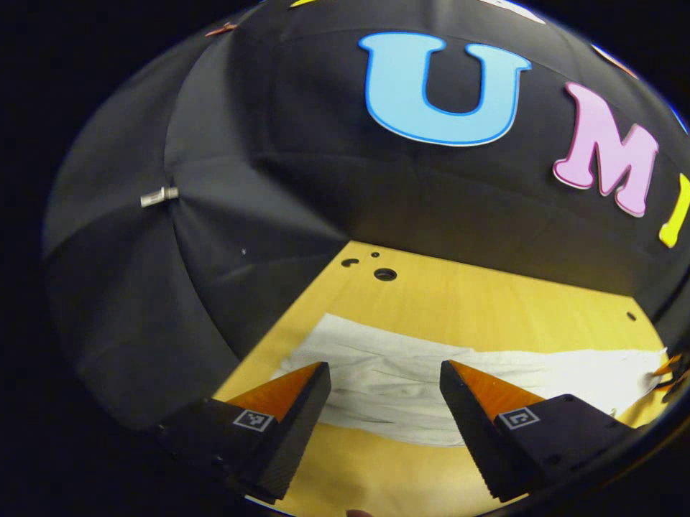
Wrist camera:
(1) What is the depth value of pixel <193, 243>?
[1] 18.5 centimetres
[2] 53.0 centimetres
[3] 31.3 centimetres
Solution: [2] 53.0 centimetres
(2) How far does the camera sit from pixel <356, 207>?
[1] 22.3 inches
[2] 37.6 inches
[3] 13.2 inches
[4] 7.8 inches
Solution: [1] 22.3 inches
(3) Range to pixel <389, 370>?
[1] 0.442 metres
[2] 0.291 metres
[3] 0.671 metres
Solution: [2] 0.291 metres
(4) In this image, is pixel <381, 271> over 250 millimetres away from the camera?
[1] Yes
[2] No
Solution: [1] Yes
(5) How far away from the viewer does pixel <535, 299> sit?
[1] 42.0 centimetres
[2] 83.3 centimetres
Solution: [1] 42.0 centimetres
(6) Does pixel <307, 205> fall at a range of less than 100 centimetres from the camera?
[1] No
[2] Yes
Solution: [2] Yes
